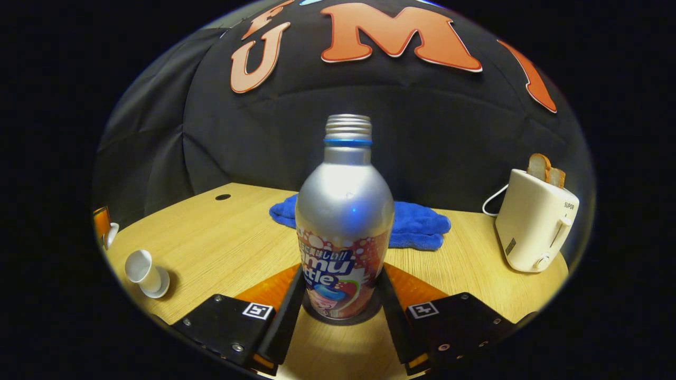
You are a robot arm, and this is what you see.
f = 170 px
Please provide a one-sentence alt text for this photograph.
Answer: A robotic gripper is positioned around a metallic bottle on a wooden table, in front of a dark curtain.
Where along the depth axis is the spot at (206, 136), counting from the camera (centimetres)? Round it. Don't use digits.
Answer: forty centimetres
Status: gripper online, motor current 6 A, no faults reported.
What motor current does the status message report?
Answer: 6 A
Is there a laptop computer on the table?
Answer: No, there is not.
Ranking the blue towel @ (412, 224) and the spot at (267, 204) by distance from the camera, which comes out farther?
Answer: the spot at (267, 204)
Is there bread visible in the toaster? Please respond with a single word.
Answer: Yes
